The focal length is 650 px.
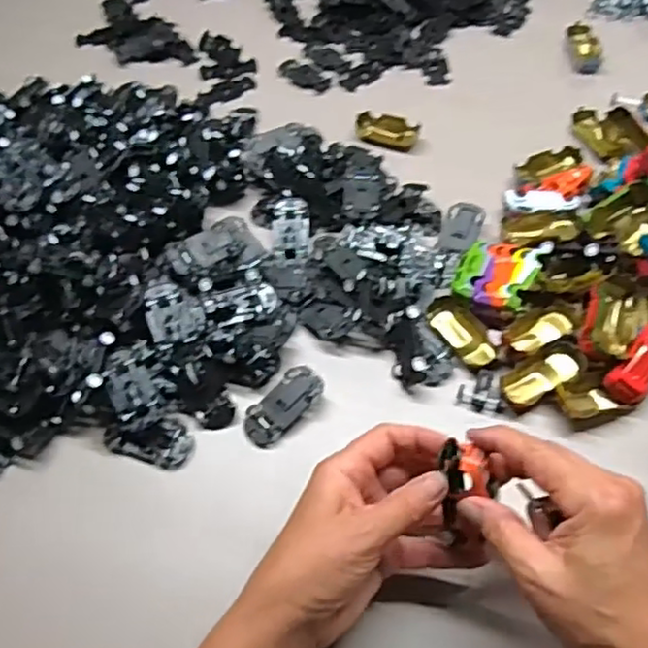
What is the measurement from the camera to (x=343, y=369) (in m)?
0.51

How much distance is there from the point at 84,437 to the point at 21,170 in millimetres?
238

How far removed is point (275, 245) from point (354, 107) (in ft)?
0.68

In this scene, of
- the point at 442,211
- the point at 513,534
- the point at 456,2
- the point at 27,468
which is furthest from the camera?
the point at 456,2

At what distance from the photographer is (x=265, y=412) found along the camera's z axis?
0.48 m

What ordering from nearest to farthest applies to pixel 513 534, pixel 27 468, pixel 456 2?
pixel 513 534, pixel 27 468, pixel 456 2

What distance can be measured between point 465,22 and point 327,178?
0.32 m

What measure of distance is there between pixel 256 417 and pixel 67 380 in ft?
0.46

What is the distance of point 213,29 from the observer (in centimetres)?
77.9

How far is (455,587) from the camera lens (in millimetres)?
404

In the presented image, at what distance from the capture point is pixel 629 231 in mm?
544

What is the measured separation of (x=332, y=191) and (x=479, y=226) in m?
0.13

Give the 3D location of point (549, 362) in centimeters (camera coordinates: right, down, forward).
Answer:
(16.9, 2.9, 49.1)

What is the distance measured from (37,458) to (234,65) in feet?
1.59

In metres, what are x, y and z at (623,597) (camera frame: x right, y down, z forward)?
(0.133, 0.121, 0.290)

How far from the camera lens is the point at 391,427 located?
15.49 inches

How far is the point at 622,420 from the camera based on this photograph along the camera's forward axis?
47.1cm

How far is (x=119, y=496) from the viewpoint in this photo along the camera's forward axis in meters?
0.48

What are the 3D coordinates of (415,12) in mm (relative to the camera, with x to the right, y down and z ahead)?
(106, -360, 755)

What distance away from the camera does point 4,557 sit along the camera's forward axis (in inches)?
19.00

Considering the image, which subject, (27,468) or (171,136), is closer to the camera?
(27,468)

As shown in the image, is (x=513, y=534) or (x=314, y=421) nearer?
(x=513, y=534)

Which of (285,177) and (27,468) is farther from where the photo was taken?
(285,177)
